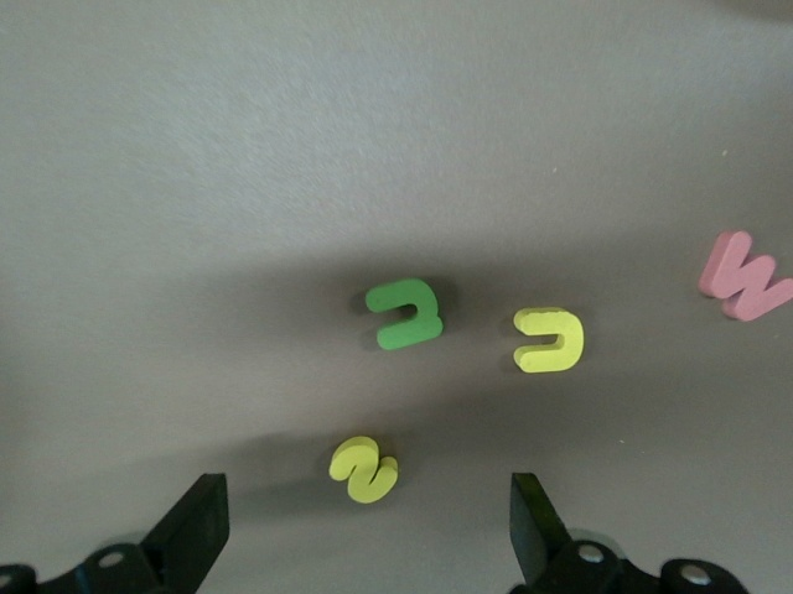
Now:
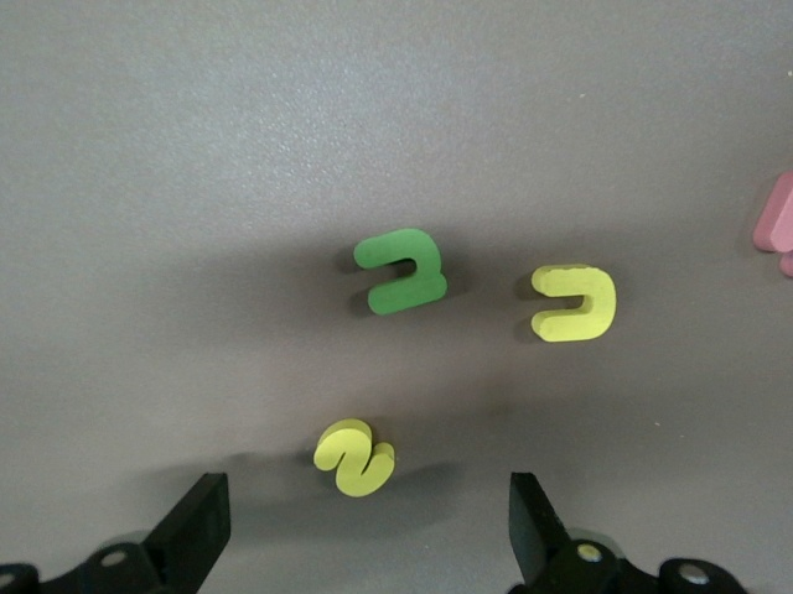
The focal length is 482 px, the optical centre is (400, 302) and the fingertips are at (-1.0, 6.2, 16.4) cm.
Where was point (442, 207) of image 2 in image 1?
[439, 260]
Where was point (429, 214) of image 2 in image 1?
[428, 266]
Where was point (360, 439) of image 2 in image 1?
[369, 454]
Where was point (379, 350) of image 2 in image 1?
[386, 378]
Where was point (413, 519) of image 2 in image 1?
[413, 522]
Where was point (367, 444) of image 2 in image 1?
[375, 458]
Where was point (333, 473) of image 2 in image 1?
[346, 482]
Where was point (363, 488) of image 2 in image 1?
[371, 495]
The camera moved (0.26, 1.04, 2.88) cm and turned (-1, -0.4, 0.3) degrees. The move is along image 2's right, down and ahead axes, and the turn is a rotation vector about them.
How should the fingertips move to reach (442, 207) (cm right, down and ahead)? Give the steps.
Match in image 1: (439, 260)
Lens distortion: small
Corrected for the turn = (439, 260) rotated by (1, 0.4, -0.3) degrees = (442, 251)
Shift in y = 251 − 207 = 44 px
Pixels from centre = 251 − 302 = -51 px
Depth = (focal length × move down − pixels from centre × move ahead) / shift = (482 × 1.04 − (-51) × 2.88) / 44 = (501.28 − (-146.88)) / 44 = 648.16 / 44 = 14.7 cm
Right of the camera = (x − centre x) × depth / focal length = (442 − 400) × 14.7 / 482 = 1.3 cm
Down from the camera = (y − centre y) × depth / focal length = (207 − 302) × 14.7 / 482 = -2.9 cm
Offset = (right, down, depth) − fingertips = (1.3, -2.9, 14.7) − (-1.0, 6.2, 16.4) = (2.3, -9.1, -1.7) cm
Between the fingers? no
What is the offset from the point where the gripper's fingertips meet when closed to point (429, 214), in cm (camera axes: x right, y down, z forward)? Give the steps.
Match in image 1: (428, 266)
Lens distortion: small
Corrected for the turn = (428, 266) rotated by (1, 0.4, -0.3) degrees = (431, 257)
Shift in y = 257 − 214 = 43 px
Pixels from centre = 257 − 302 = -45 px
Depth = (focal length × move down − pixels from centre × move ahead) / shift = (482 × 1.04 − (-45) × 2.88) / 43 = (501.28 − (-129.6)) / 43 = 630.88 / 43 = 14.7 cm
Right of the camera = (x − centre x) × depth / focal length = (429 − 400) × 14.7 / 482 = 0.9 cm
Down from the camera = (y − centre y) × depth / focal length = (214 − 302) × 14.7 / 482 = -2.7 cm
Offset = (right, down, depth) − fingertips = (0.9, -2.7, 14.7) − (-1.0, 6.2, 16.4) = (1.9, -8.9, -1.7) cm
Between the fingers? no
